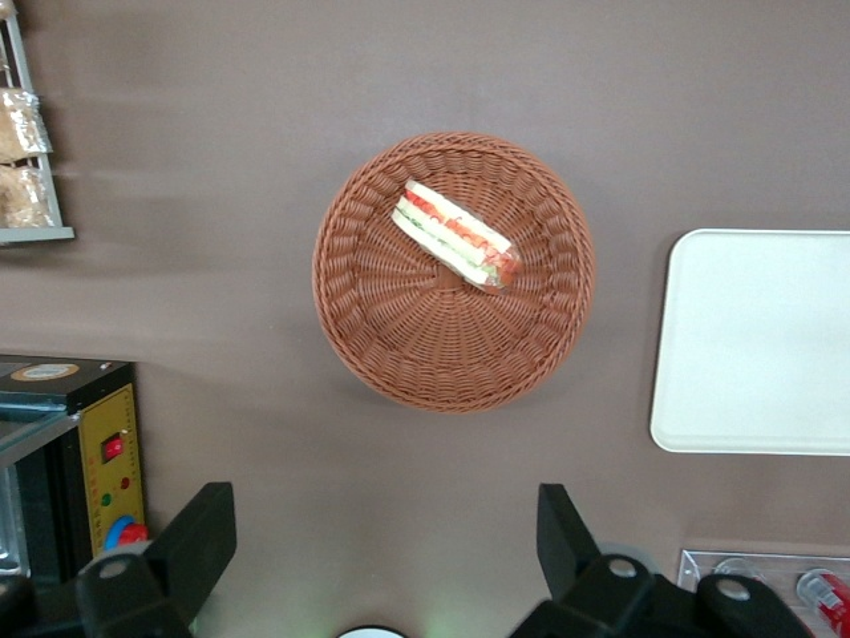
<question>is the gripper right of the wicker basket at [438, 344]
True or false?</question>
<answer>false</answer>
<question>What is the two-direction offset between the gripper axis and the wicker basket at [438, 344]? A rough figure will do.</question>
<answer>right: 0.03 m and down: 0.04 m</answer>
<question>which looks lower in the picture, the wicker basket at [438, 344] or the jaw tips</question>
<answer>the jaw tips</answer>
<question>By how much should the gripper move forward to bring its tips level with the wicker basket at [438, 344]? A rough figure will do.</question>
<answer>0.43 m</answer>
